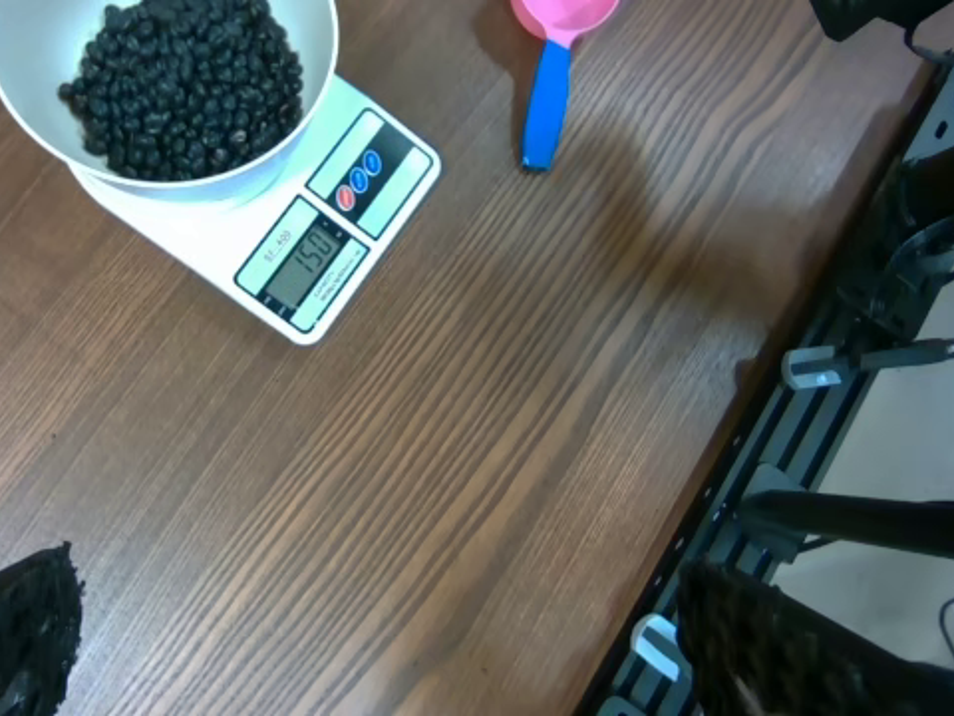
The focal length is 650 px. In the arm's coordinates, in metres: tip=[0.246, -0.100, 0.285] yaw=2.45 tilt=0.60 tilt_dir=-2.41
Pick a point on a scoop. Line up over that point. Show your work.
Scoop: at (561, 30)
Where the gripper would land: (339, 481)
Offset right in the image ≈ 0.138 m
Offset up in the image ≈ 0.292 m
Image right, in the arm's axes = (cos(yaw), sin(yaw)) = (cos(2.45), sin(2.45)) = (-0.770, 0.638)
Image up, in the arm's axes = (-sin(yaw), cos(yaw)) = (-0.638, -0.770)
Move = offset right × image right + offset up × image up = 0.138 × (-0.770, 0.638) + 0.292 × (-0.638, -0.770) = (-0.293, -0.137) m
New position = tip + move = (0.246, -0.100) + (-0.293, -0.137) = (-0.047, -0.237) m
Distance to move = √((-0.293)² + (-0.137)²) = 0.323 m
Lined up to begin with (within 0.02 m)? 0.323 ≥ 0.02, so no
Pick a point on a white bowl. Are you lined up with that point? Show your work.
White bowl: at (36, 30)
Where the gripper would land: (339, 481)
Offset right in the image ≈ -0.161 m
Offset up in the image ≈ 0.231 m
Image right, in the arm's axes = (cos(yaw), sin(yaw)) = (cos(2.45), sin(2.45)) = (-0.770, 0.638)
Image up, in the arm's axes = (-sin(yaw), cos(yaw)) = (-0.638, -0.770)
Move = offset right × image right + offset up × image up = -0.161 × (-0.770, 0.638) + 0.231 × (-0.638, -0.770) = (-0.023, -0.281) m
New position = tip + move = (0.246, -0.100) + (-0.023, -0.281) = (0.223, -0.381) m
Distance to move = √((-0.023)² + (-0.281)²) = 0.282 m
Lined up (within 0.02 m)? 0.282 ≥ 0.02, so no
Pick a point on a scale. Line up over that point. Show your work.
Scale: at (287, 249)
Where the gripper would land: (339, 481)
Offset right in the image ≈ -0.034 m
Offset up in the image ≈ 0.138 m
Image right, in the arm's axes = (cos(yaw), sin(yaw)) = (cos(2.45), sin(2.45)) = (-0.770, 0.638)
Image up, in the arm's axes = (-sin(yaw), cos(yaw)) = (-0.638, -0.770)
Move = offset right × image right + offset up × image up = -0.034 × (-0.770, 0.638) + 0.138 × (-0.638, -0.770) = (-0.062, -0.128) m
New position = tip + move = (0.246, -0.100) + (-0.062, -0.128) = (0.184, -0.228) m
Distance to move = √((-0.062)² + (-0.128)²) = 0.142 m
Lined up to begin with (within 0.02 m)? 0.142 ≥ 0.02, so no
